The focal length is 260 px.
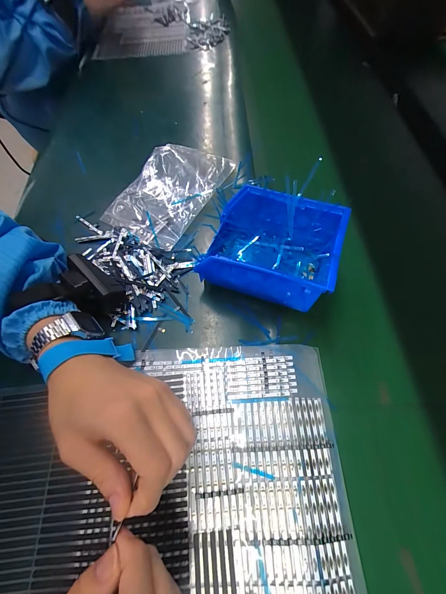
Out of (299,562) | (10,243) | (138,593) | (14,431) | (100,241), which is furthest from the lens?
(100,241)

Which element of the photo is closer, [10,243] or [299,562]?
[299,562]

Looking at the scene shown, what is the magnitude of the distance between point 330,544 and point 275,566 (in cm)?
4.5

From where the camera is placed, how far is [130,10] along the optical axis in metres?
0.761

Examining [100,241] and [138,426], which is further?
[100,241]

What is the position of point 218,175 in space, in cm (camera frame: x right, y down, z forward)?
(-0.7, -18.5, 39.7)

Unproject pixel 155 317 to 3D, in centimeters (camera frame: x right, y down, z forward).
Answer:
(-7.8, 2.3, 30.3)

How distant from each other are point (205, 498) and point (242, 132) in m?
0.517

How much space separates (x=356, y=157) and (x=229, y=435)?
2.454 ft

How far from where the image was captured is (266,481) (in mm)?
222

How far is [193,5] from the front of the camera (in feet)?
2.639

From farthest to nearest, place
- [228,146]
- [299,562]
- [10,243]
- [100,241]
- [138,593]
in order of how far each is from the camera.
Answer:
[228,146] → [100,241] → [10,243] → [299,562] → [138,593]

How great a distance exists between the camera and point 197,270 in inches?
11.31

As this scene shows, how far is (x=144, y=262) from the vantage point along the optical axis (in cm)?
33.2

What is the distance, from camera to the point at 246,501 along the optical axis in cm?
21.6

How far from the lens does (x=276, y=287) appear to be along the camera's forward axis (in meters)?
0.268

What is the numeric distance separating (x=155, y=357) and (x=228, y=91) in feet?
1.797

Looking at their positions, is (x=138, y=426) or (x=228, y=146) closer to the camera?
(x=138, y=426)

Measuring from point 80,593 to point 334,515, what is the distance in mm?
184

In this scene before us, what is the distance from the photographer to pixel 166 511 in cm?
21.5

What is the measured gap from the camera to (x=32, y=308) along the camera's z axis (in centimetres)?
23.9

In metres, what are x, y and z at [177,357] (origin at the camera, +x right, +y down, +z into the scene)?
(-0.048, 0.064, 0.278)

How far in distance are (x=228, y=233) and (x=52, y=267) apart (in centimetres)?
19.8
